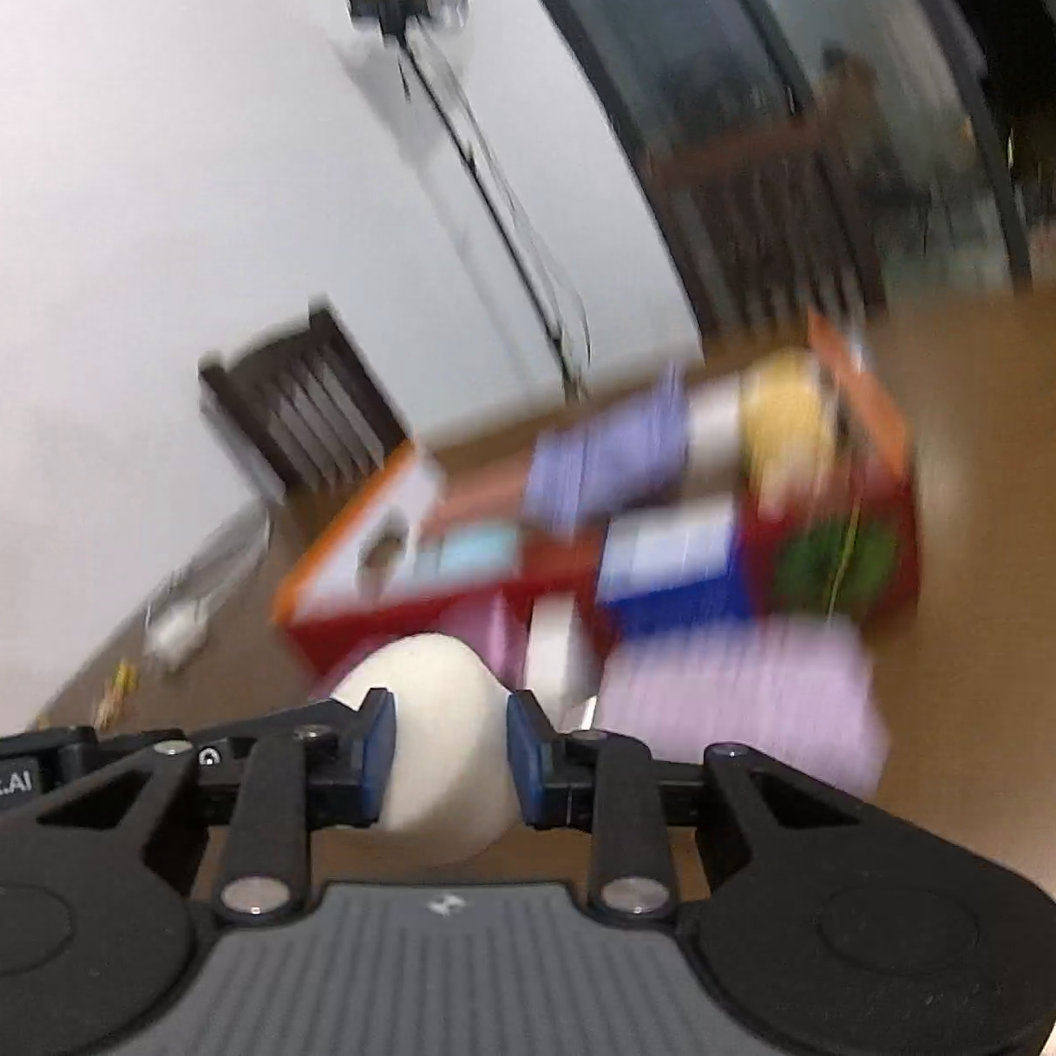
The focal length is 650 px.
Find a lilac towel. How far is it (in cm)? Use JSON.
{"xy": [588, 470], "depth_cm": 40.1}
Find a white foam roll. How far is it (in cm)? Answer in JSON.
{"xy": [449, 799], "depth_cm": 12.2}
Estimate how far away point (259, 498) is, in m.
1.038
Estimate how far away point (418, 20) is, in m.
1.274
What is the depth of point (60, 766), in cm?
16.0
